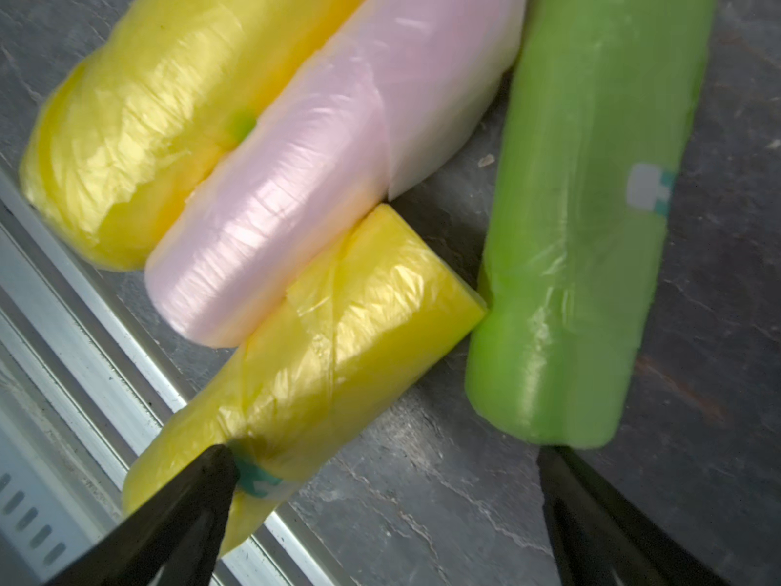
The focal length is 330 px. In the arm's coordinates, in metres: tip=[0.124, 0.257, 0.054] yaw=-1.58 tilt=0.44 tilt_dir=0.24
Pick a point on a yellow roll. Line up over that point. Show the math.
Yellow roll: pixel (375, 312)
Where the gripper would land: (397, 403)
Error right in the picture ≈ -0.002 m
Error up in the picture ≈ 0.044 m
Picture right, in the arm's axes = (cos(yaw), sin(yaw)) = (cos(-1.58), sin(-1.58)) = (-0.009, -1.000)
Picture up, in the arm's axes = (-sin(yaw), cos(yaw)) = (1.000, -0.009)
Move = error right · picture right + error up · picture up = -0.002 · (-0.009, -1.000) + 0.044 · (1.000, -0.009) = (0.044, 0.002) m
New position = tip + move = (0.124, 0.257) + (0.044, 0.002) = (0.168, 0.259) m
Distance to move = √(0.044² + 0.002²) = 0.044 m
Lined up already (within 0.02 m)? 0.044 ≥ 0.02, so no
